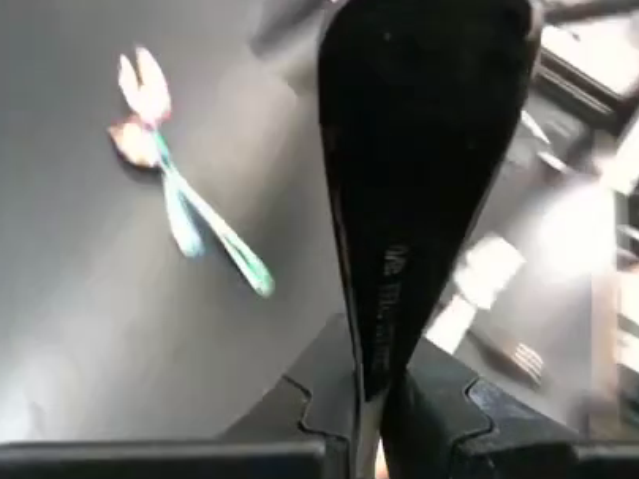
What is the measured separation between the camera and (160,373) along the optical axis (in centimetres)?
31.5

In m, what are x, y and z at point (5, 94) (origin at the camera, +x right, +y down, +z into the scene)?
(-0.232, -0.107, 0.377)

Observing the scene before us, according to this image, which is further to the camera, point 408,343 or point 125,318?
point 125,318

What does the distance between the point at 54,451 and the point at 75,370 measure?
0.299 meters

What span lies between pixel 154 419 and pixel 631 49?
2.307 feet

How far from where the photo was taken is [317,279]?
1.288ft

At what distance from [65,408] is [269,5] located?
1.432 ft

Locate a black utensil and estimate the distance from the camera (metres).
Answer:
(423, 117), 0.050 metres

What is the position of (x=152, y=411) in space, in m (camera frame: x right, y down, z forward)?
(-0.099, 0.102, 0.301)

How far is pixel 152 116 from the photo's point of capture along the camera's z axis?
404 mm

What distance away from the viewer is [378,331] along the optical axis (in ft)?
0.220

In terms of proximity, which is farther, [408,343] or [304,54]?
[304,54]

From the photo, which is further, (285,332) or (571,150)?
(571,150)

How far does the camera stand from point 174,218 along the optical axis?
1.224 ft

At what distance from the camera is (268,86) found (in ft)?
1.575

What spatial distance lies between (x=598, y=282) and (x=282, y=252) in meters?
0.329

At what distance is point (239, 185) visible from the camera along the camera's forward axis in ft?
1.349

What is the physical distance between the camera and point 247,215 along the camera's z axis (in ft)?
1.308

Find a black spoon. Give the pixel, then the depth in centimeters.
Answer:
(416, 147), 5.2 centimeters
